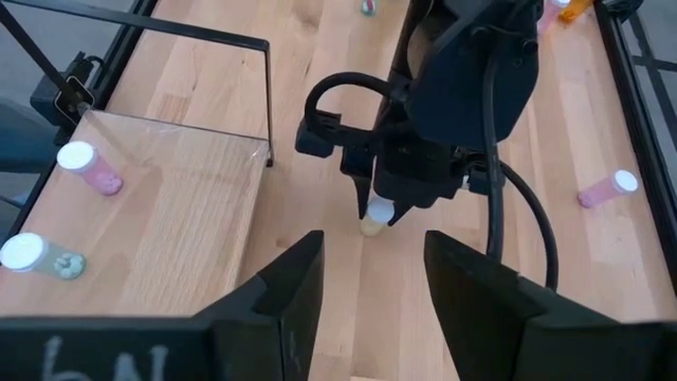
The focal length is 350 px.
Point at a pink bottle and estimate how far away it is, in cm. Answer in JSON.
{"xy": [78, 159], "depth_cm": 27.5}
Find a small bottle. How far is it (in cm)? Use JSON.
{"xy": [29, 254], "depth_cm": 24.2}
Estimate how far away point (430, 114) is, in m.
0.184
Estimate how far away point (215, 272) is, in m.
0.312
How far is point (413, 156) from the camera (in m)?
0.241
